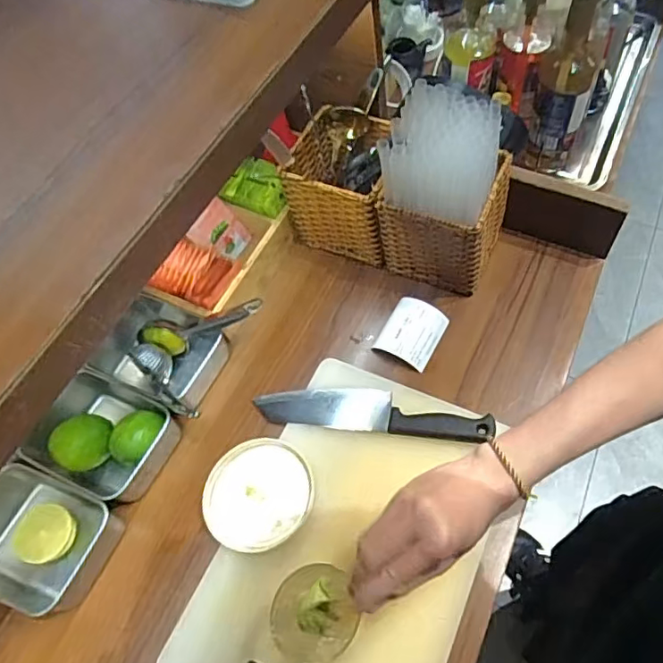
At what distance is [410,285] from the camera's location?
727 millimetres

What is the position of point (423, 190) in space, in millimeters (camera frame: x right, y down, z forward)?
(100, -152, 577)

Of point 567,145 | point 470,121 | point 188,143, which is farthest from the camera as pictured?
point 567,145

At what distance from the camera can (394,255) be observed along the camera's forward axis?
2.268 ft

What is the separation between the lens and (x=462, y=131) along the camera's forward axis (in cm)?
53.8

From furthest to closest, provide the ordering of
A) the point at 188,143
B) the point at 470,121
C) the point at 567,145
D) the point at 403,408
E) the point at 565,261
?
the point at 567,145
the point at 565,261
the point at 403,408
the point at 470,121
the point at 188,143

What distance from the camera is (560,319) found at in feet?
2.180

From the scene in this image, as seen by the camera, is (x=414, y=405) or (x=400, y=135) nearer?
(x=400, y=135)

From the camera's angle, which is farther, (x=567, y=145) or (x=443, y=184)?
(x=567, y=145)

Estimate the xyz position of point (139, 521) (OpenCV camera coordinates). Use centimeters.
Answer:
(-19.7, 20.0, 63.9)

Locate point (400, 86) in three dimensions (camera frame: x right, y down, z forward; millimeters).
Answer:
(122, -422, 919)

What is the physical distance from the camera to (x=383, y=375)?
662 mm

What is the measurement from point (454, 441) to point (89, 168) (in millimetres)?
426

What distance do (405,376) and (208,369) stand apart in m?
0.235

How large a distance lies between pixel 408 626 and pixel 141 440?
33.3cm

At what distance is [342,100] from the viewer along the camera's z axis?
69.3cm

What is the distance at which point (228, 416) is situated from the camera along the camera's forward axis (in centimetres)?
66.9

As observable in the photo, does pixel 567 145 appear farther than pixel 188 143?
Yes

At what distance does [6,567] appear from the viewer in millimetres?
637

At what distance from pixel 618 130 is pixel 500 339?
1.538 ft

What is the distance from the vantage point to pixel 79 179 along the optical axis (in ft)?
1.357

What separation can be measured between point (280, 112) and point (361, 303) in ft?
0.870

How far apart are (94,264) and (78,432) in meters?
0.318
